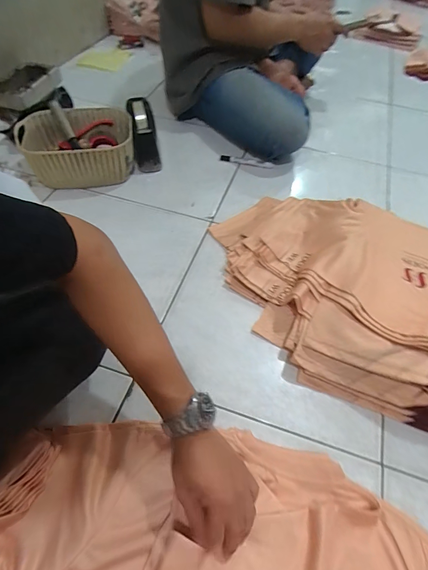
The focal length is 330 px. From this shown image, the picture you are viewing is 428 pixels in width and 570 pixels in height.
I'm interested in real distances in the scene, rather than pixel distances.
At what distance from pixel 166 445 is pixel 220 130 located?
0.861 metres

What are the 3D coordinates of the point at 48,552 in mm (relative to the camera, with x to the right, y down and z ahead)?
(-197, 318, 393)

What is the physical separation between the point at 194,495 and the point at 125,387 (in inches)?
8.54

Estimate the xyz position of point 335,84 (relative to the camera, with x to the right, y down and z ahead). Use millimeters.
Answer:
(443, -732, 1206)

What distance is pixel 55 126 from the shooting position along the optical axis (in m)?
0.796

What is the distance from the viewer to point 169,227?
0.752m

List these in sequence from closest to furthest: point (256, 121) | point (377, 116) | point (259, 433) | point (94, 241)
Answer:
point (94, 241) → point (259, 433) → point (256, 121) → point (377, 116)

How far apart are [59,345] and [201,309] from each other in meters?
0.276

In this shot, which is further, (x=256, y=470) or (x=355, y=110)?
(x=355, y=110)

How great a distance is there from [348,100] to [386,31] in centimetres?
61.2

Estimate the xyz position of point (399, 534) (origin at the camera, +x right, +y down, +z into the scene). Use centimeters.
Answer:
(23.7, 31.9, 42.3)

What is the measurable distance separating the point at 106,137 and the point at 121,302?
0.574m

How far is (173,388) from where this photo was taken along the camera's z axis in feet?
1.282

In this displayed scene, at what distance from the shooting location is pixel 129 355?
1.255ft

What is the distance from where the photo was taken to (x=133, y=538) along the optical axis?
412 mm

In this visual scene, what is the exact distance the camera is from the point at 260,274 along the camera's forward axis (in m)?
0.651

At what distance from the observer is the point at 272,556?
0.404 meters

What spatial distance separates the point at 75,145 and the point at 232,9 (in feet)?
1.551

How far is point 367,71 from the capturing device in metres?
1.177

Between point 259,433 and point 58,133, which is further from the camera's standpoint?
point 58,133

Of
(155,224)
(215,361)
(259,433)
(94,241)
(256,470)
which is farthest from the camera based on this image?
(155,224)

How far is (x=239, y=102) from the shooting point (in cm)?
87.5

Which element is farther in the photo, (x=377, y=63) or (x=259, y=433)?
(x=377, y=63)
